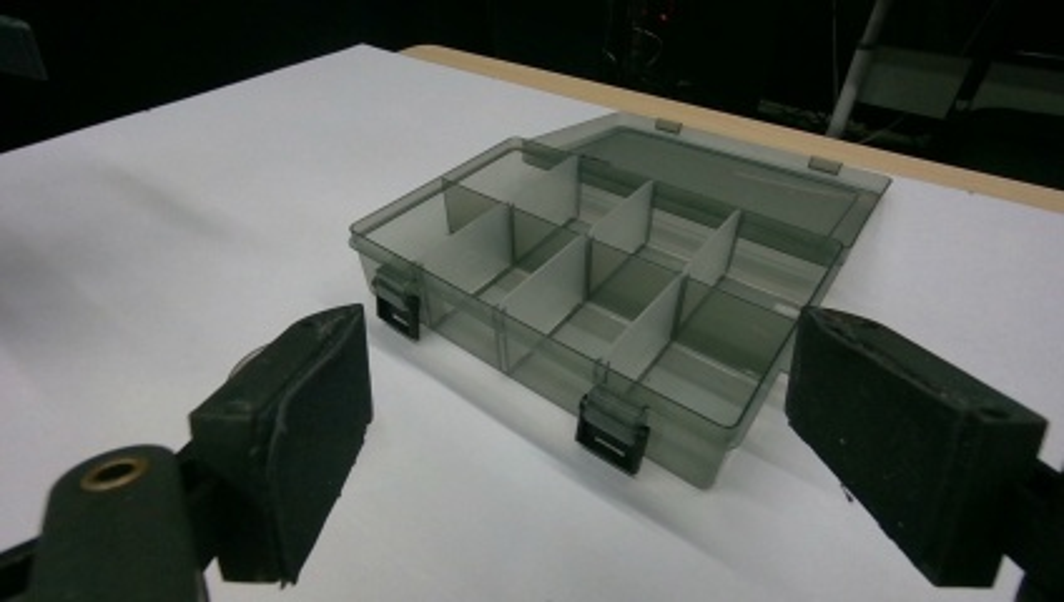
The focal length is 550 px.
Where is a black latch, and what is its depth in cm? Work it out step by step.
Pixel: (611, 427)
Opposite edges: (580, 415), (646, 446)
Span in pixels = sqrt((646 - 580)^2 + (446 - 415)^2) = 73 px
Physical span: about 2.6 cm
Depth = focal length * physical span / span in pixels = 550 * 2.6 / 73 = 19.6 cm
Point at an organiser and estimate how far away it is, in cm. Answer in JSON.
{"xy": [616, 259], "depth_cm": 25.3}
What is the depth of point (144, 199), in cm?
36.9
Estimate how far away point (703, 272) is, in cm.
26.3
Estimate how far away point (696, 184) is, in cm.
35.5
